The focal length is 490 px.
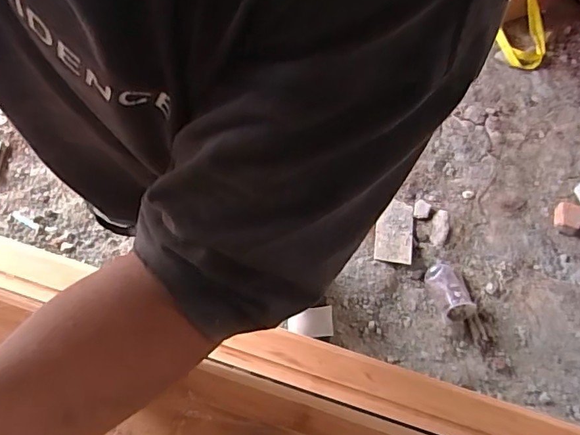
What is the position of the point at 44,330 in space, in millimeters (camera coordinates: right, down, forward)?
(-117, 54, 236)

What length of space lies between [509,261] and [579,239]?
0.711 feet

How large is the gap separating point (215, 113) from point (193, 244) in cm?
6.9

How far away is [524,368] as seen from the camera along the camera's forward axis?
4.020ft

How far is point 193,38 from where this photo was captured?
0.616 feet

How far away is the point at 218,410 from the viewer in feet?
0.970

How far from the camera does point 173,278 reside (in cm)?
25.4

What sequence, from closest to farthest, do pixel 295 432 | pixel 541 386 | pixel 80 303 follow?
pixel 80 303 → pixel 295 432 → pixel 541 386

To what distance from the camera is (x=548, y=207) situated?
4.653 ft

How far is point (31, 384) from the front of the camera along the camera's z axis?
0.222 meters

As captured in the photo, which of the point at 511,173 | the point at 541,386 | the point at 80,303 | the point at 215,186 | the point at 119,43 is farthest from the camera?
the point at 511,173

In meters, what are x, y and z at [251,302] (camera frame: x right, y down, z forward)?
(-0.020, 0.045, 0.262)

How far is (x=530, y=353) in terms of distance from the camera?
4.079ft

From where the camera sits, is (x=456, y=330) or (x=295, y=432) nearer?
(x=295, y=432)

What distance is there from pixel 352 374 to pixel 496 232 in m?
0.620

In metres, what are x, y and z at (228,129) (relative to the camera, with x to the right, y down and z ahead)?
(-0.026, -0.037, 0.209)

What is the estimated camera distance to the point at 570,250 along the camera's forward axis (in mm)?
1366

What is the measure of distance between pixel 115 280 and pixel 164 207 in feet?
0.166

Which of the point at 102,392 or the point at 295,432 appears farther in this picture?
the point at 295,432

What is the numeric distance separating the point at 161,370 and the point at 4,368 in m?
0.068

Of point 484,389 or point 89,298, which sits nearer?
point 89,298

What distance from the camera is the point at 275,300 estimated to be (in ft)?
0.877

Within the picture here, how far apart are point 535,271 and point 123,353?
1347 millimetres
